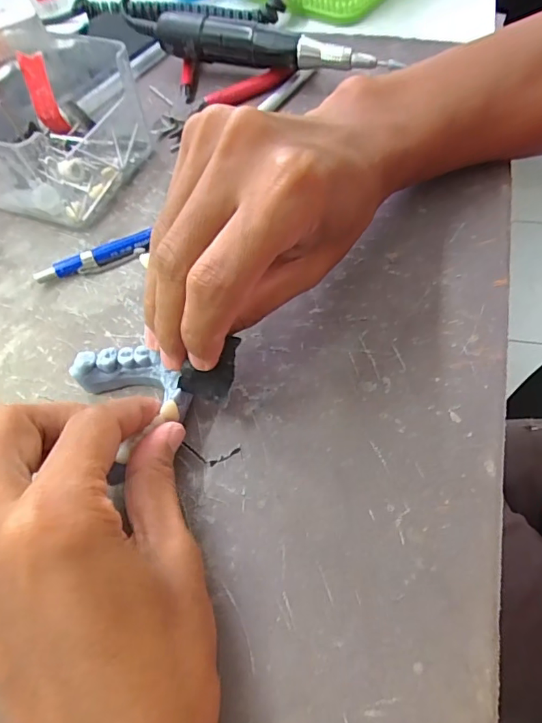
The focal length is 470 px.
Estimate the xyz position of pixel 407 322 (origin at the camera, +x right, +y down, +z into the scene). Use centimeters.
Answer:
(7.0, -1.9, 23.3)

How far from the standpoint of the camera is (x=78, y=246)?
299mm

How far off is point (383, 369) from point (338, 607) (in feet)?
0.347

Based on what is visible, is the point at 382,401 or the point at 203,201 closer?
the point at 203,201

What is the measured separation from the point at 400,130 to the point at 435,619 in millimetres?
211

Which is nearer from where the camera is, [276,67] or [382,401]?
[382,401]

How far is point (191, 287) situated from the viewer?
0.537ft

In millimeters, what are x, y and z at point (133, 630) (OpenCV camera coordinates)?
(-37, 75, 133)

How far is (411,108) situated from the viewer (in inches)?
9.07

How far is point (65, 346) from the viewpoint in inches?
10.24

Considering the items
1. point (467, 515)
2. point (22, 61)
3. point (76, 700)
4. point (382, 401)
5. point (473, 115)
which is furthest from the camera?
point (22, 61)

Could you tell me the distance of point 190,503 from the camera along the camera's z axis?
8.05 inches

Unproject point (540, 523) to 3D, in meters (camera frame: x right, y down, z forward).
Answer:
(0.251, 0.151, 0.406)

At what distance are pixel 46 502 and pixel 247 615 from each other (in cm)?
9.0

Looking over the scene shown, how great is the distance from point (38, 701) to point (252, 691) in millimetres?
73

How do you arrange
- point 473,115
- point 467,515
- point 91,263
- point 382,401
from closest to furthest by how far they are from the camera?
1. point 467,515
2. point 382,401
3. point 473,115
4. point 91,263

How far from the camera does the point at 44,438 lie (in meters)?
0.171

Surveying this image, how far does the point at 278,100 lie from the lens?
0.340 meters

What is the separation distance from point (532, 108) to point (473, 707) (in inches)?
11.23

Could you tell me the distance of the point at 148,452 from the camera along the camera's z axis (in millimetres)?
188

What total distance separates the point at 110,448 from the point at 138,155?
0.228 metres

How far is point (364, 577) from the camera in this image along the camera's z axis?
17.7 cm
